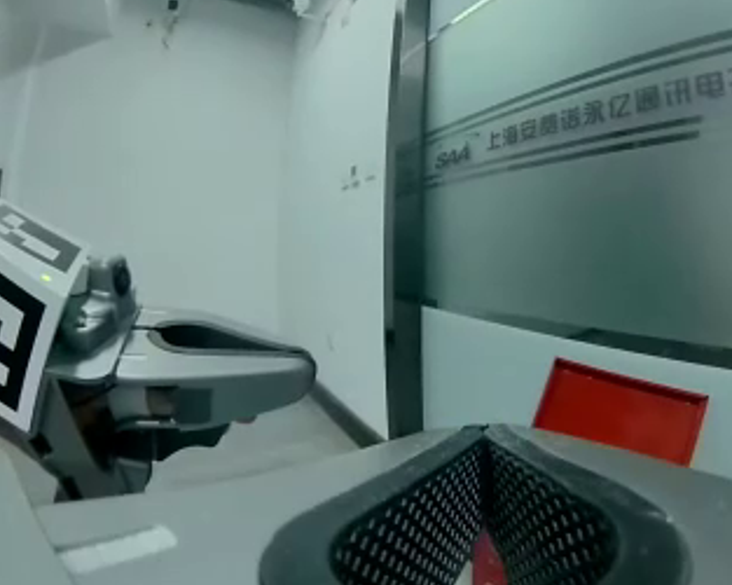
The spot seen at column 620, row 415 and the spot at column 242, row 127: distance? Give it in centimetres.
~369.1 cm.
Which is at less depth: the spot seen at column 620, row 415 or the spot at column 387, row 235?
The spot seen at column 620, row 415.
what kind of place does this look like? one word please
office
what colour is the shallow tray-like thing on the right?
bright red
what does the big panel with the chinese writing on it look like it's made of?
it looks like frosted glass.
